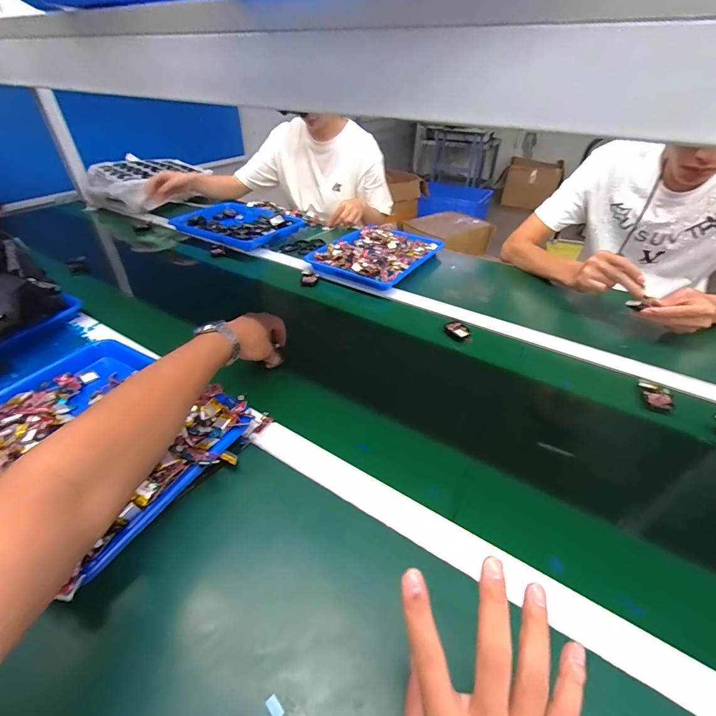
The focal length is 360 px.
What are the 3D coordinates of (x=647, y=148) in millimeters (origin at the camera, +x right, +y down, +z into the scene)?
(623, -449, 767)

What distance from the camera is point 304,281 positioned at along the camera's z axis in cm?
80.8

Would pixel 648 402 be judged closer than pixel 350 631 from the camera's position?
No

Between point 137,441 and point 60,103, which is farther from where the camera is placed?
point 60,103

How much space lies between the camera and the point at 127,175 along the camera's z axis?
45.57 inches

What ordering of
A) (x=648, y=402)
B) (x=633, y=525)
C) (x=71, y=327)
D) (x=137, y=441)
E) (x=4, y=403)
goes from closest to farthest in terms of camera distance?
1. (x=137, y=441)
2. (x=4, y=403)
3. (x=648, y=402)
4. (x=71, y=327)
5. (x=633, y=525)

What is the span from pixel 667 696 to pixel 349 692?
0.245 m

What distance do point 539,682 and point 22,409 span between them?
0.609 metres

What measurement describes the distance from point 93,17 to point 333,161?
37.03 inches

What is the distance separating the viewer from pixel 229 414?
1.503 feet

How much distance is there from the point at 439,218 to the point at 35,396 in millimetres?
2313

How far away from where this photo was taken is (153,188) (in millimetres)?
993

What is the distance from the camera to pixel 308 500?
1.333 ft

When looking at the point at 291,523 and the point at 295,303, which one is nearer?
the point at 291,523

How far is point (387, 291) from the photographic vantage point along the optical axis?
77.9 cm

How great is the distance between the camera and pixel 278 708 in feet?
0.900

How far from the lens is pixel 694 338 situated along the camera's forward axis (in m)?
0.764

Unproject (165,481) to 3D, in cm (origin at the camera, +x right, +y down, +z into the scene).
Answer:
(-20.5, 13.1, 37.9)

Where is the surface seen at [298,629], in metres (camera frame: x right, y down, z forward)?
(-0.053, 0.241, 0.317)

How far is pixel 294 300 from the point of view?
44.15 inches

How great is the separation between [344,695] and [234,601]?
4.87 inches

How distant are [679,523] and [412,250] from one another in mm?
804

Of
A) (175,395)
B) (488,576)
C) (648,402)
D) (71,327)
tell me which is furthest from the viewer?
(71,327)
